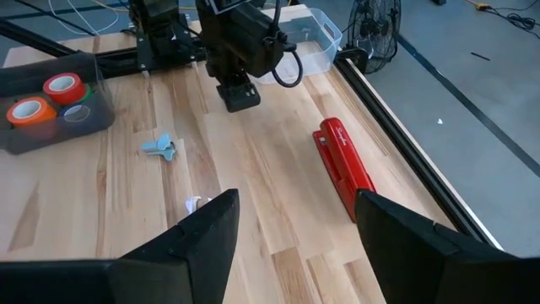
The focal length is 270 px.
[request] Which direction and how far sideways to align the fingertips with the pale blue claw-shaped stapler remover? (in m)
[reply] left by 0.200 m
